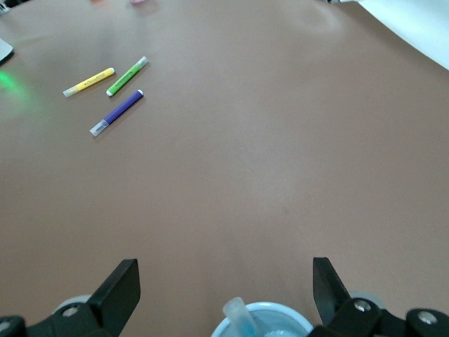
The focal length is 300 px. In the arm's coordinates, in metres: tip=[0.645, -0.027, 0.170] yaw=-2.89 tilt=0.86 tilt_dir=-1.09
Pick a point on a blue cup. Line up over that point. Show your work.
Blue cup: at (263, 323)
Going straight down, the gripper lands at: (259, 301)
Gap right in the image ≈ -0.004 m
Gap up in the image ≈ -0.009 m
Image right, in the arm's axes = (cos(yaw), sin(yaw)) = (cos(-2.89), sin(-2.89)) = (-0.969, -0.249)
Image up, in the arm's axes = (-sin(yaw), cos(yaw)) = (0.249, -0.969)
Move = gap right · image right + gap up · image up = -0.004 · (-0.969, -0.249) + (-0.009) · (0.249, -0.969) = (0.002, 0.010) m
New position = tip + move = (0.645, -0.027) + (0.002, 0.010) = (0.647, -0.017) m
Length of the move = √(0.002² + 0.010²) = 0.010 m
Already lined up (within 0.02 m)? 0.010 < 0.02, so yes
